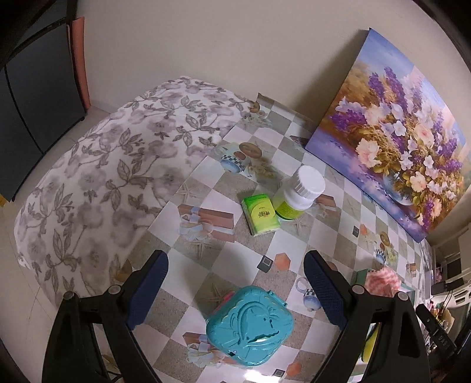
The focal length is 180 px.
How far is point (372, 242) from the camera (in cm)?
34.3
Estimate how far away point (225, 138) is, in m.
0.383
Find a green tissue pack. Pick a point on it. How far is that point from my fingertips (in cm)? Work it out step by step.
Where the fingertips would meet: pixel (234, 249), depth ≈ 13.1 cm
Green tissue pack: pixel (260, 214), depth ≈ 28.7 cm
Ahead = object depth − fingertip depth = 28.7 − 13.1 = 15.6 cm
Right of the fingertips ≈ 4.2 cm
Down from the fingertips ≈ -1.6 cm
Total distance = √(ahead² + right² + down²) = √(15.6² + 4.2² + (-1.6)²) = 16.2 cm
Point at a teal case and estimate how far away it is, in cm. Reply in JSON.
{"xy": [250, 325], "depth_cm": 15.1}
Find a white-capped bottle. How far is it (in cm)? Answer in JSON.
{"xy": [297, 197], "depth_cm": 25.2}
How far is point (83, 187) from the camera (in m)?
0.257
